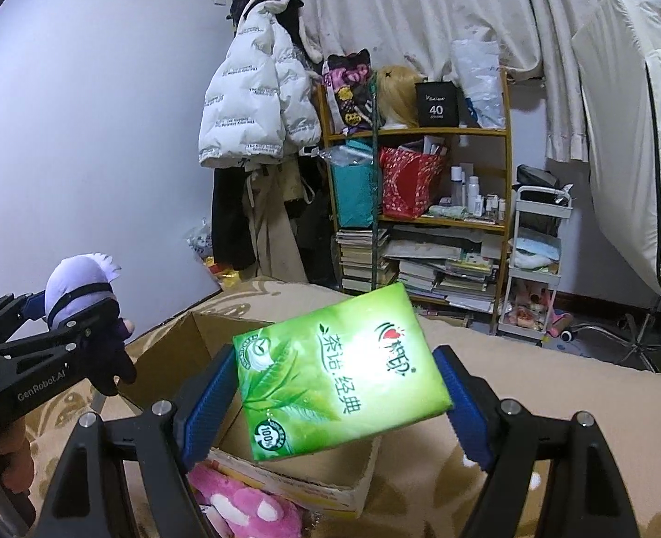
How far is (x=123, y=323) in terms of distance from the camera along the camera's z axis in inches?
6.46

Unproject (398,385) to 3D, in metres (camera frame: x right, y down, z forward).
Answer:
(0.022, 0.038, 0.087)

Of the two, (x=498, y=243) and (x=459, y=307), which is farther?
(x=459, y=307)

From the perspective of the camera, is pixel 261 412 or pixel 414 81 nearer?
pixel 261 412

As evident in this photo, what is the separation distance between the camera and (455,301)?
102.3 cm

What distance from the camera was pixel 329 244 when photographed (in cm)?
125.2

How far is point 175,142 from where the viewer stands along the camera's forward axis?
1088mm

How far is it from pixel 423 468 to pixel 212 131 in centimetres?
99.9

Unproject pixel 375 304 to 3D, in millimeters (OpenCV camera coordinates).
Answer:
(16, 13, 104)

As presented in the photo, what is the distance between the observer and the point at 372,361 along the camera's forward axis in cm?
9.3

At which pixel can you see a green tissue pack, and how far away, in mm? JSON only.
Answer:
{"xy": [343, 373], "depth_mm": 93}

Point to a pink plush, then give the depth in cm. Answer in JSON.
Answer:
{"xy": [245, 508], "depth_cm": 16.3}

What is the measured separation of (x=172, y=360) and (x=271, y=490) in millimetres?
187

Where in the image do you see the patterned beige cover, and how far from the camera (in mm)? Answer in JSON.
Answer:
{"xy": [547, 405], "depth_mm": 250}

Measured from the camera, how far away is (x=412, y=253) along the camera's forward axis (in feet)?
3.514

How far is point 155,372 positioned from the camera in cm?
26.1

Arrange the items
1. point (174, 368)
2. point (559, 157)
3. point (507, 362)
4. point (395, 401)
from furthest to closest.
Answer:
1. point (559, 157)
2. point (507, 362)
3. point (174, 368)
4. point (395, 401)

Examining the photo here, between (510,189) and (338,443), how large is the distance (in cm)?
93.1

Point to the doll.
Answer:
[82,284]

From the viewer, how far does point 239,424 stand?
303mm

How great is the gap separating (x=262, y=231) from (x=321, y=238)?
0.873ft
